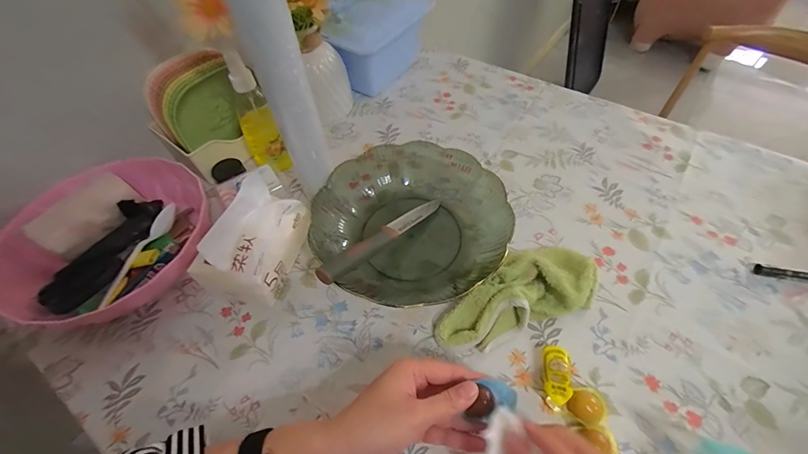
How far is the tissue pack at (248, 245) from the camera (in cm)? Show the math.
Endpoints: (269, 167), (193, 279)
Physical span: about 16.0 cm
Span in the image = sqrt((269 - 193)^2 + (279 - 167)^2) = 135 px
Focal length: about 350 px
Depth = focal length * physical span / span in the image = 350 * 16.0 / 135 = 41.5 cm
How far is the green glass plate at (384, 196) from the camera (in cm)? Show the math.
Endpoints: (310, 223), (514, 223)
Physical span: about 26.4 cm
Span in the image = 514 - 310 = 204 px
Depth = focal length * physical span / span in the image = 350 * 26.4 / 204 = 45.3 cm
